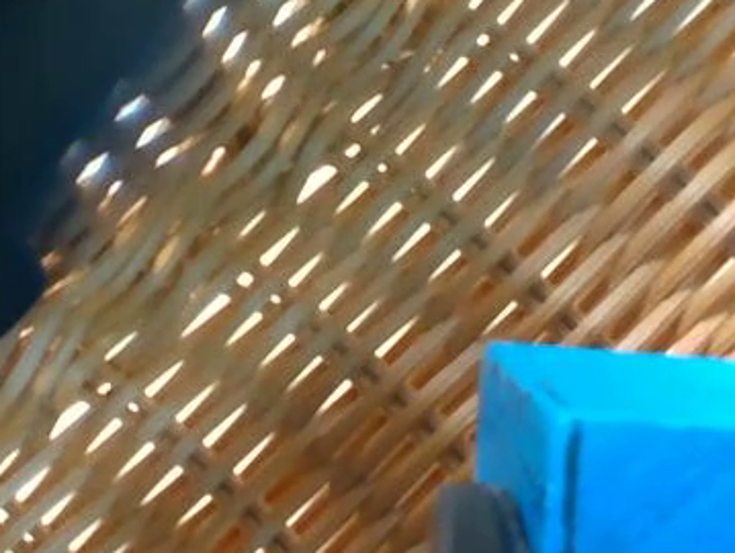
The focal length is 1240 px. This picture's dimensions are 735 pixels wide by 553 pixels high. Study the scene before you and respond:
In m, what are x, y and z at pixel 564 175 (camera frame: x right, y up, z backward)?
(0.029, 0.015, -0.184)

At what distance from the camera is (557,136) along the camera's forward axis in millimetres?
185

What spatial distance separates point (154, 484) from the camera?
0.18m

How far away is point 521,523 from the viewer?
0.11 meters

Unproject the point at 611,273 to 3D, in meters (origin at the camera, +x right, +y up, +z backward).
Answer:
(0.035, 0.000, -0.181)

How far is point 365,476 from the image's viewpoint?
180 mm

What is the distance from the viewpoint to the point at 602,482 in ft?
0.33

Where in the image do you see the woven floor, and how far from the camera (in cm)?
[318,328], 18.3 cm

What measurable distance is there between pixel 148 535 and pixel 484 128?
0.08 m

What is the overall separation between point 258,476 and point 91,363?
30mm

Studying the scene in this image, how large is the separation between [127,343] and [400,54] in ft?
0.20

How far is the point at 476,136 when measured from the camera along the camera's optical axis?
0.611 feet

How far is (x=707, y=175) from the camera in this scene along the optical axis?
0.601ft

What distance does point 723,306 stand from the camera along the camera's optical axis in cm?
17.9

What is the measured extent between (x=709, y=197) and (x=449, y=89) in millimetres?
41
